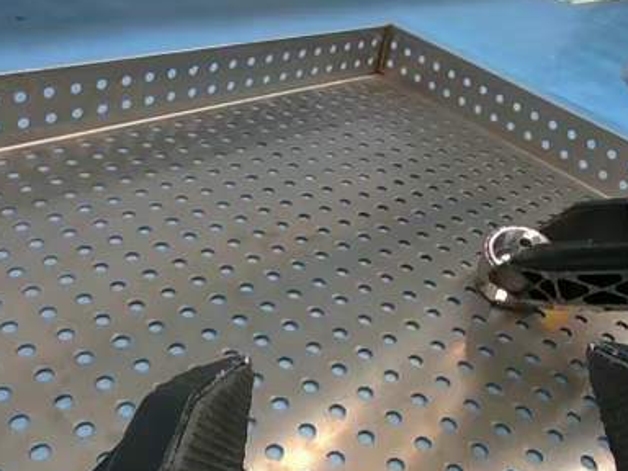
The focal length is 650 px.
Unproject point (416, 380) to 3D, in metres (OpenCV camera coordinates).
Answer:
(0.040, 0.059, 0.252)

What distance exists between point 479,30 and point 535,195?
309mm

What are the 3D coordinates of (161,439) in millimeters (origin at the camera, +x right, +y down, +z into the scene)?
(-18, 24, 74)

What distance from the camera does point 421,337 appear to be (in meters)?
0.27

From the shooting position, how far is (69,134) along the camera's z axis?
0.36 m

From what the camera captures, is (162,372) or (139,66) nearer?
(162,372)

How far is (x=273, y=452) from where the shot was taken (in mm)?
215

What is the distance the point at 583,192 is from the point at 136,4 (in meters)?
0.37

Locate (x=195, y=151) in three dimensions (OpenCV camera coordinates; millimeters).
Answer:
(-66, -46, 366)

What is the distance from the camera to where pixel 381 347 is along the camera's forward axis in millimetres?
265

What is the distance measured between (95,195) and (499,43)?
16.97 inches

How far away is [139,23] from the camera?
0.49 m

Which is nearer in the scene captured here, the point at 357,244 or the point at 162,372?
the point at 162,372

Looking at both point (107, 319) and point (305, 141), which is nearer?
point (107, 319)

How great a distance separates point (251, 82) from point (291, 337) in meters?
0.20

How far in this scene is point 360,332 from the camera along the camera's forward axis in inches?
10.67

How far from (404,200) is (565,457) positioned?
0.17m

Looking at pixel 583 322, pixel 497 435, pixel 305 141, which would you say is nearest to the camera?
pixel 497 435

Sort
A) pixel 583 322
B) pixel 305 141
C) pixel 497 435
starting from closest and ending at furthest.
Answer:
pixel 497 435 → pixel 583 322 → pixel 305 141

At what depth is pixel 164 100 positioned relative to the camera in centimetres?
38.3

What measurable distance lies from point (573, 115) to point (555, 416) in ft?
0.70

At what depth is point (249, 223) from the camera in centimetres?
32.1

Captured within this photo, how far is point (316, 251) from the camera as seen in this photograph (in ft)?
1.02
